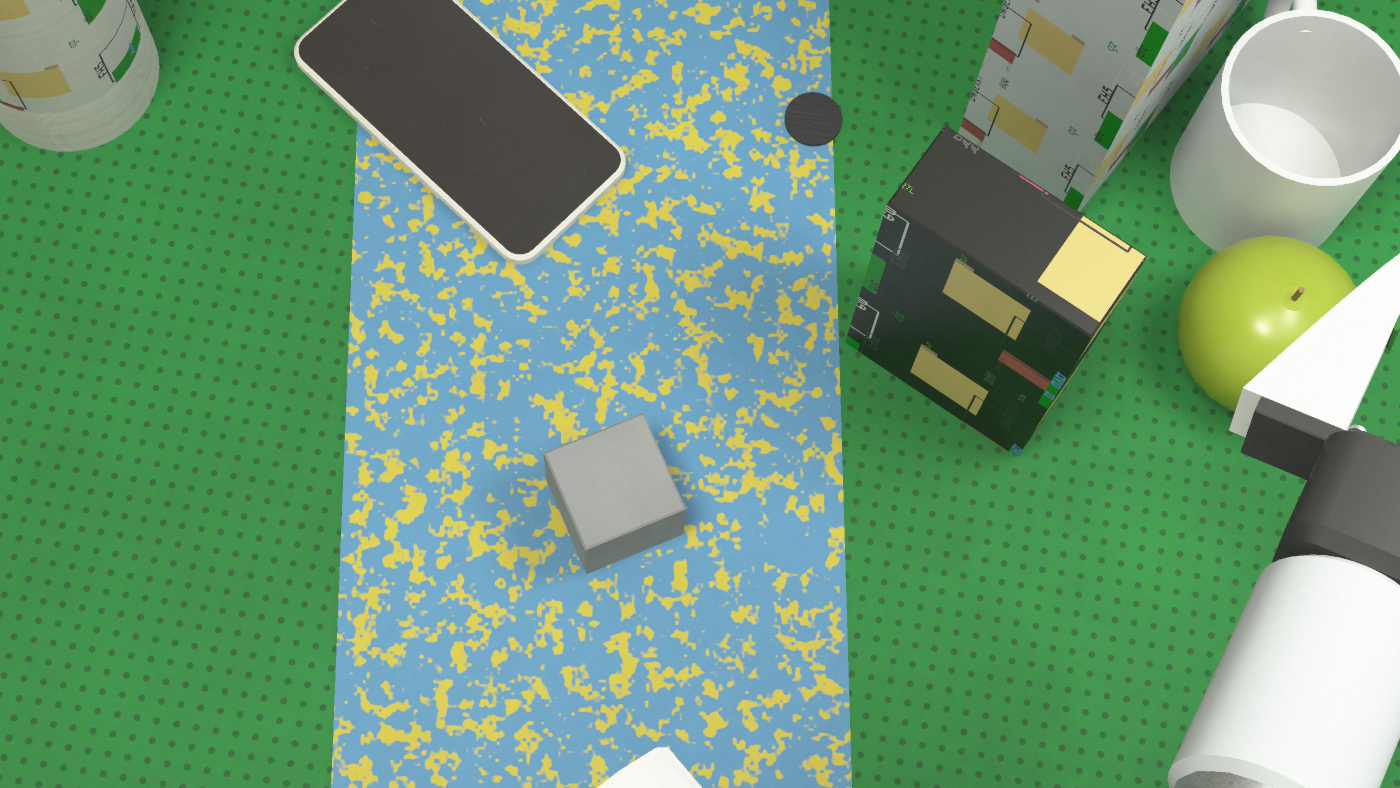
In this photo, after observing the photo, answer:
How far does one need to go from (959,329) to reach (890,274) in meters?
0.034

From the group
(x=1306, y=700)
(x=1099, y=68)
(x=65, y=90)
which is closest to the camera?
(x=1306, y=700)

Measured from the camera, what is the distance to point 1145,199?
0.993 metres

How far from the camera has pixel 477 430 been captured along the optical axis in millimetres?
950

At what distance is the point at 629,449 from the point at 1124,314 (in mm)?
230

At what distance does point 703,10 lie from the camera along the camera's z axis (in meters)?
1.012

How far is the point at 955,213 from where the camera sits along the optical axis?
0.818 meters

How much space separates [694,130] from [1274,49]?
0.249 m

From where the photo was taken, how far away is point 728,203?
985mm

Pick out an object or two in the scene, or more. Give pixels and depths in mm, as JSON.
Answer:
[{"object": "coin", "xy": [813, 119], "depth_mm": 996}, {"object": "cube", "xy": [615, 493], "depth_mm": 899}]

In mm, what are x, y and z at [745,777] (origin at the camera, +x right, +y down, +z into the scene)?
(18, 154, 910)

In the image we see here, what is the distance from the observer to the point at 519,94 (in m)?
0.988

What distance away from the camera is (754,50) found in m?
1.007

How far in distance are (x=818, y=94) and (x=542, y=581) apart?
249 mm

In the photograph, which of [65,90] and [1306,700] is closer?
[1306,700]

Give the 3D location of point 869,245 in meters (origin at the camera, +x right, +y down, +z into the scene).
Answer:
(0.073, -0.064, 0.982)

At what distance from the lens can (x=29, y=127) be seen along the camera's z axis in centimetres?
96.1
